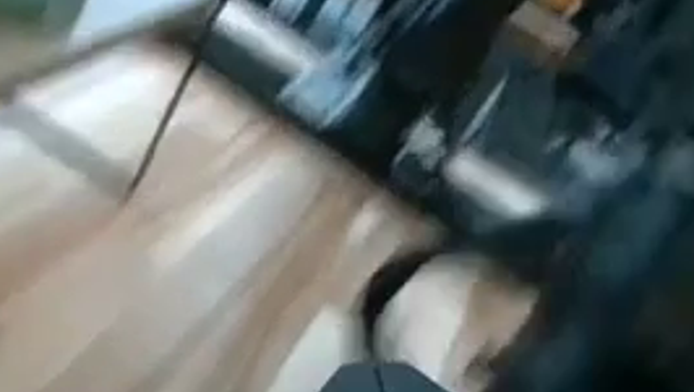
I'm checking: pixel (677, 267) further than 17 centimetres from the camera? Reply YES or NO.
YES
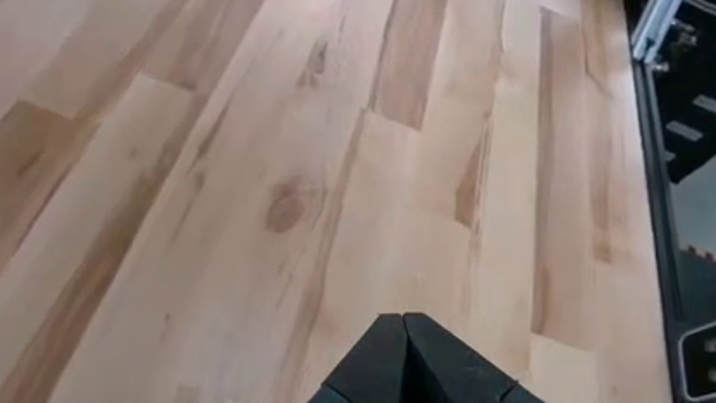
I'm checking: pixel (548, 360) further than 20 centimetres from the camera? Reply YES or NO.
YES
